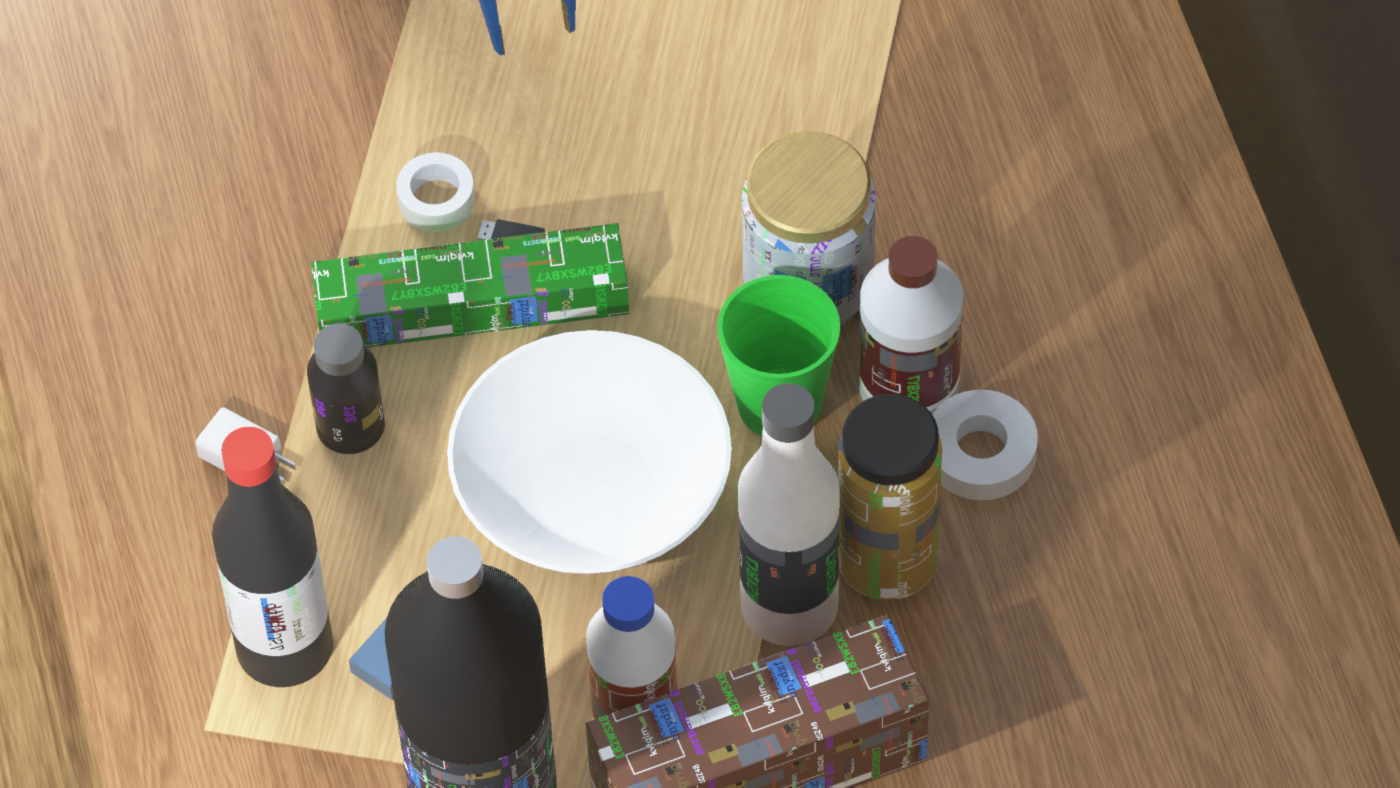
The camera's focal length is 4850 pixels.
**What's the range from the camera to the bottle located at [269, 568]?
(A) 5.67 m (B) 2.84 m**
(B)

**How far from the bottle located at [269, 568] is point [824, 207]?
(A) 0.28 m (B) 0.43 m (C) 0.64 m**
(B)

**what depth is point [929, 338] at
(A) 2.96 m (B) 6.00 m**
(A)

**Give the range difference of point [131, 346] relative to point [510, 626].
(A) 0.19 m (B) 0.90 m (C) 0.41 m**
(C)

